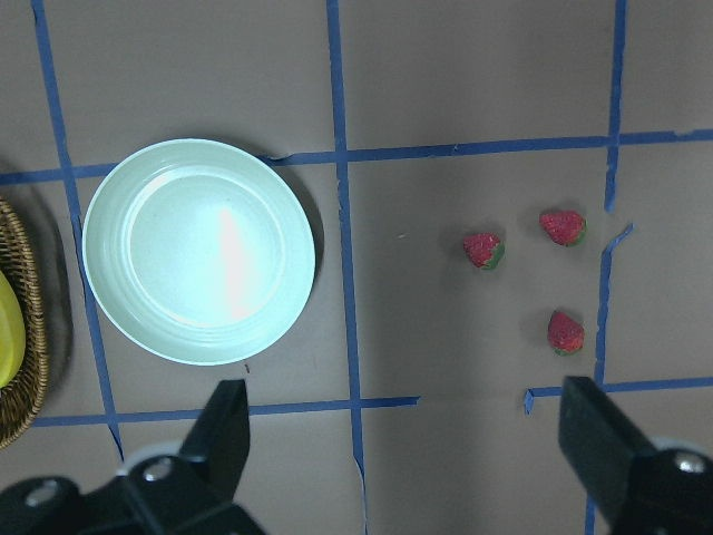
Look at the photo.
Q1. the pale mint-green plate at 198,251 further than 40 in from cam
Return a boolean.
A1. false

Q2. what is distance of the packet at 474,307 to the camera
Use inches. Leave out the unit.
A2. not in view

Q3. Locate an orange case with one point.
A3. not in frame

